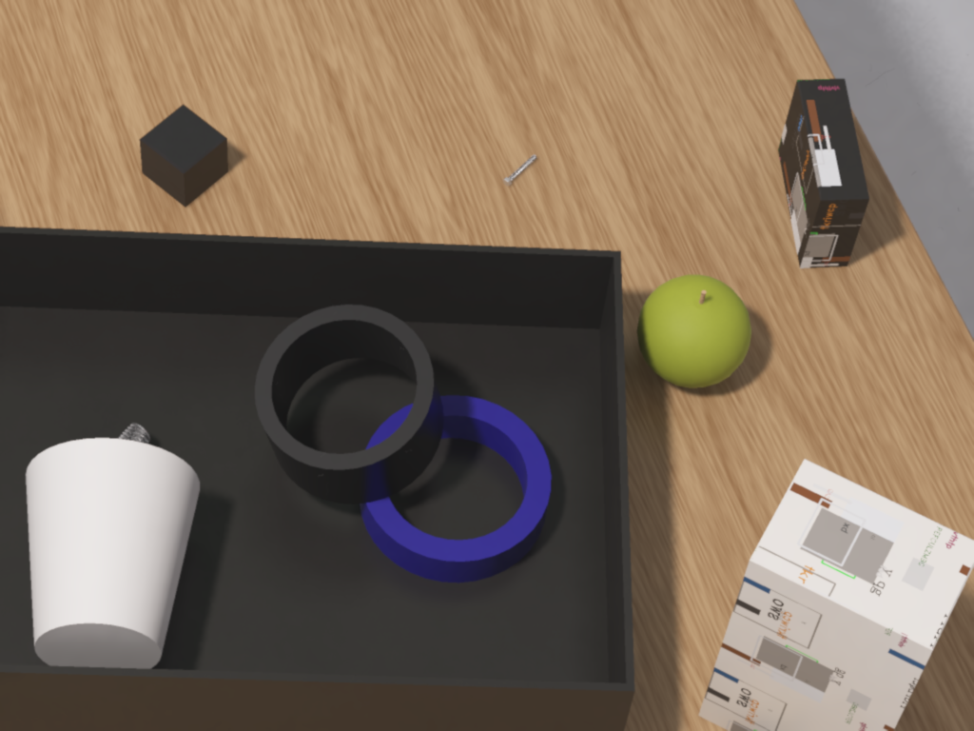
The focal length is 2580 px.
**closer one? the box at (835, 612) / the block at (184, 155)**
the box

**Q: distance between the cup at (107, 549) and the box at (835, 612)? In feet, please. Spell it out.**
one foot

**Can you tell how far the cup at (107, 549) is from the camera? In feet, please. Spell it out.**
four feet

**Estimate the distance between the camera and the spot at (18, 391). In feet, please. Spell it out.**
five feet

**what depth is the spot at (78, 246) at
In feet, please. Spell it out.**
five feet

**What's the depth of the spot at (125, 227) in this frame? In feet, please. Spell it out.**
five feet

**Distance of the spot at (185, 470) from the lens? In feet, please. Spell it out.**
four feet

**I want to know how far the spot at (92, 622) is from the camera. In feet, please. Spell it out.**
four feet

